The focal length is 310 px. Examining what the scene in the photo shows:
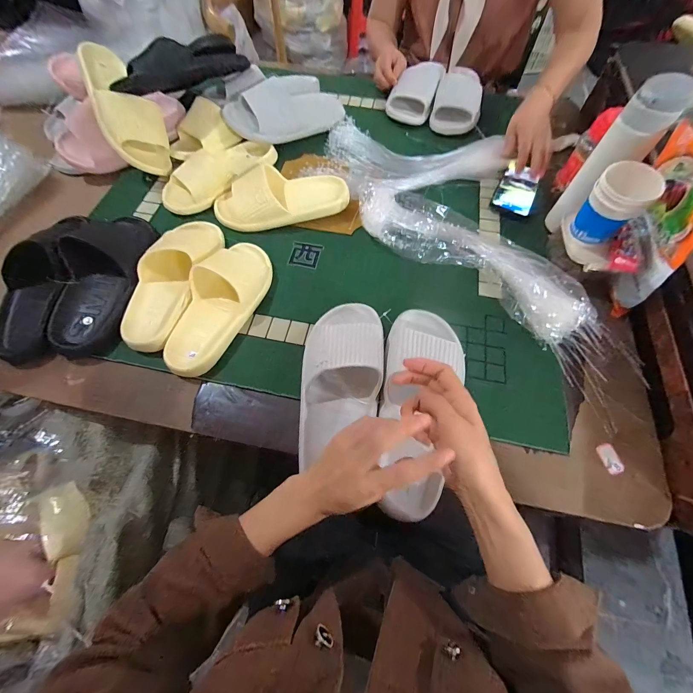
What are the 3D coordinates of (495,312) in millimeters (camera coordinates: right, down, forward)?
(244, -56, 500)

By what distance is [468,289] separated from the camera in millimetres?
522

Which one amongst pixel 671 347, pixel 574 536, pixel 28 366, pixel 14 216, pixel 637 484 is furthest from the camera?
pixel 574 536

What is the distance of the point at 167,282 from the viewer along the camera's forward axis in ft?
1.65

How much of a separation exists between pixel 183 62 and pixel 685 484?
107.0 cm

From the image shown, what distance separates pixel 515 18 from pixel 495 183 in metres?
0.52

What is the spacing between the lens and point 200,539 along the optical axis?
0.31 meters

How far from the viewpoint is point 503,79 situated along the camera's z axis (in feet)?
2.85

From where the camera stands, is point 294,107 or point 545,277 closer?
point 545,277

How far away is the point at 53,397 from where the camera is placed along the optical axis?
45.8 cm

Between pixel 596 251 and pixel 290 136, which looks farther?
pixel 290 136

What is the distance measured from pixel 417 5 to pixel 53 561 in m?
1.41

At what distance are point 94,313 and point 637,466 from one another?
0.81 meters

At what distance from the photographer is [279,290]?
524 millimetres

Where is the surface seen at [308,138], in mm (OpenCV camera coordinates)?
(-86, -471, 692)

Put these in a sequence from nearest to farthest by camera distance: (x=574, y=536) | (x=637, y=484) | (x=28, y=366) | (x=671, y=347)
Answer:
1. (x=637, y=484)
2. (x=671, y=347)
3. (x=28, y=366)
4. (x=574, y=536)

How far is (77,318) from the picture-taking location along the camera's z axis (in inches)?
18.51

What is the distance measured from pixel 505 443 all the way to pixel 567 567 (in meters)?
0.90

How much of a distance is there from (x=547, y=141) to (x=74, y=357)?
0.94 metres

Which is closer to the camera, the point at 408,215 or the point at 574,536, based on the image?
the point at 408,215

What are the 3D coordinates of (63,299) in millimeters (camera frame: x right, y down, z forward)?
(-437, -72, 471)

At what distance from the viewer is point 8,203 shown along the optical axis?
2.030 feet

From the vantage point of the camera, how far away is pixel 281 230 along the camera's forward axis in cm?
59.2
